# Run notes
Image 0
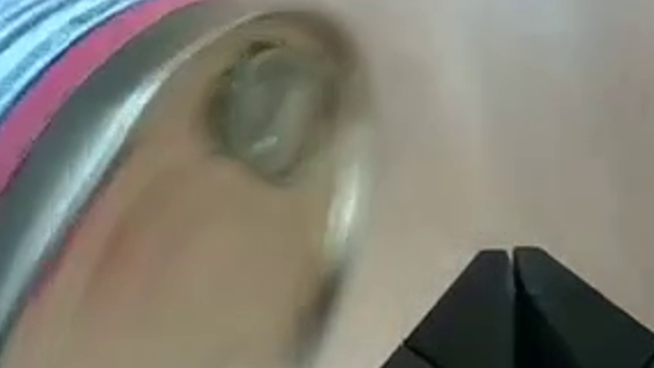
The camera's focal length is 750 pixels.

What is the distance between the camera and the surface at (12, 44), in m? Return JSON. {"answer_m": 0.083}
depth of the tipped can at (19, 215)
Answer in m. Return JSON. {"answer_m": 0.074}
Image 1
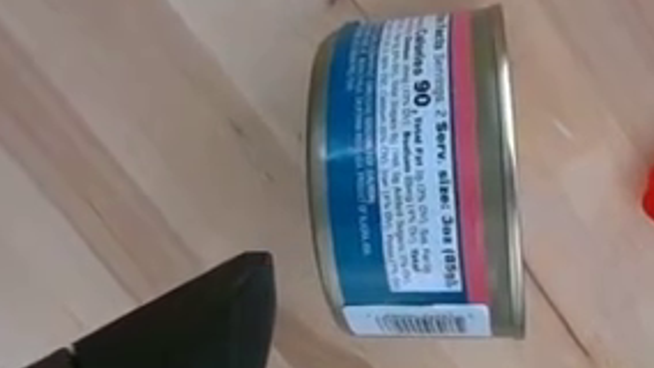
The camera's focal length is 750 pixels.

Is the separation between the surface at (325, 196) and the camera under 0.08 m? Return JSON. {"answer": false}
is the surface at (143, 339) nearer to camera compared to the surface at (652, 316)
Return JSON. {"answer": true}
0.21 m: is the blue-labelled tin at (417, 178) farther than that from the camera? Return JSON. {"answer": false}
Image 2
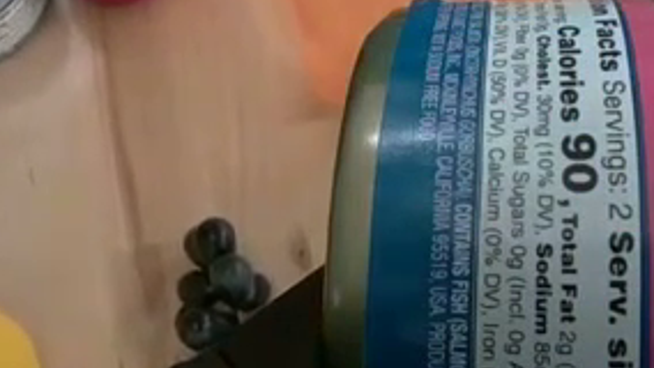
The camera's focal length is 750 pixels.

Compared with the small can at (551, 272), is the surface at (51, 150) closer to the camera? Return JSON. {"answer": false}
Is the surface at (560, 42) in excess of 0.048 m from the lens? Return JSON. {"answer": true}
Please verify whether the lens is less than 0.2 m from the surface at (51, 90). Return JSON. {"answer": false}
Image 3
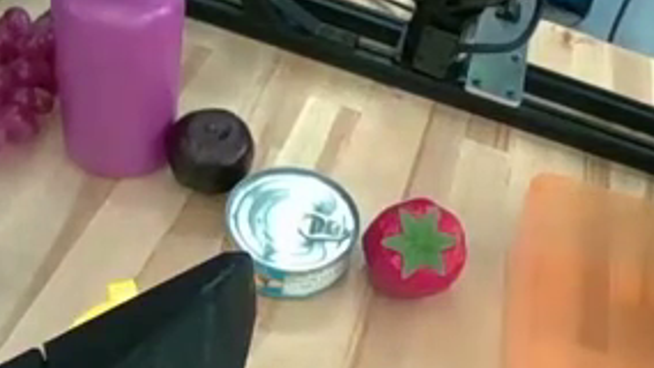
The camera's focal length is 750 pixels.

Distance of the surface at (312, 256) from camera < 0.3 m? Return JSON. {"answer": false}
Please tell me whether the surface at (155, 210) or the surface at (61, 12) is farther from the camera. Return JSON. {"answer": "surface at (155, 210)"}
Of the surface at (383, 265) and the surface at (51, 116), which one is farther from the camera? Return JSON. {"answer": "surface at (51, 116)"}
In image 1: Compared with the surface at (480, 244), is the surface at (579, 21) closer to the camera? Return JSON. {"answer": false}
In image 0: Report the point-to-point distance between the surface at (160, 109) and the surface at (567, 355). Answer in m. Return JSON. {"answer_m": 0.050}
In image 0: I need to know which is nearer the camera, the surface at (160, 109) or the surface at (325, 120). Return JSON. {"answer": "surface at (160, 109)"}
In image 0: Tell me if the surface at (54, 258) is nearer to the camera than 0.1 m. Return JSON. {"answer": true}
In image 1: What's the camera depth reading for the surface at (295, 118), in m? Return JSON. {"answer_m": 0.237}
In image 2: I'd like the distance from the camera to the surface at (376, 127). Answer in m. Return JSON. {"answer_m": 0.081}
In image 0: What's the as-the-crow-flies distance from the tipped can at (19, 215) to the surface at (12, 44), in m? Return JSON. {"answer_m": 0.020}
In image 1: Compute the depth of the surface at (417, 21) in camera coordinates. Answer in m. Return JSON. {"answer_m": 0.176}
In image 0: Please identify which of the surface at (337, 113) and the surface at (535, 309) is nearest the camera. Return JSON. {"answer": "surface at (535, 309)"}
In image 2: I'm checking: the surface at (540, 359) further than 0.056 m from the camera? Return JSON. {"answer": true}
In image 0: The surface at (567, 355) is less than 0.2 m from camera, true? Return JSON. {"answer": true}
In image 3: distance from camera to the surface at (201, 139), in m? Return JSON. {"answer_m": 0.507}
